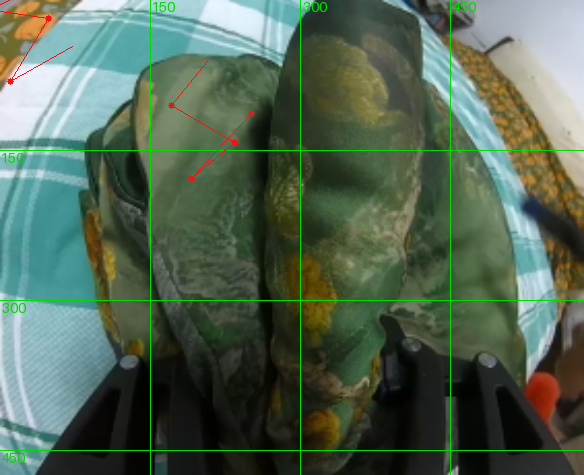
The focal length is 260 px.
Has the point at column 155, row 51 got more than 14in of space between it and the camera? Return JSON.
{"result": false}
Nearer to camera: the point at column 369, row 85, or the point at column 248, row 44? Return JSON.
{"result": "point at column 369, row 85"}
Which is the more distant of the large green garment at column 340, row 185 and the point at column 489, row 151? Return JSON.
{"result": "point at column 489, row 151"}
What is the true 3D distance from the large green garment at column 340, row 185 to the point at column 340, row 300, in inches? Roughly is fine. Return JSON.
{"result_in": 1}
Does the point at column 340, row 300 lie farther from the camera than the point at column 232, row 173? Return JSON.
{"result": false}
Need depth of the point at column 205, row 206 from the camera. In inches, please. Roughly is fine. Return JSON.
{"result_in": 3}
